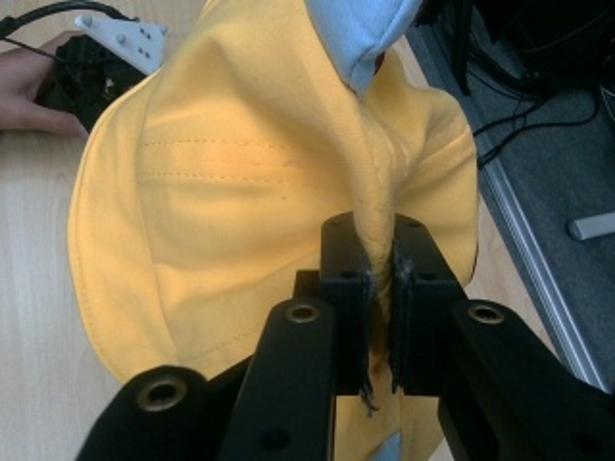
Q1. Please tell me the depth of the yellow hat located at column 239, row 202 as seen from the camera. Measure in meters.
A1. It's about 0.130 meters away.

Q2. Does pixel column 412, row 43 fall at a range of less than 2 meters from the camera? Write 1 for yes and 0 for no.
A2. 1

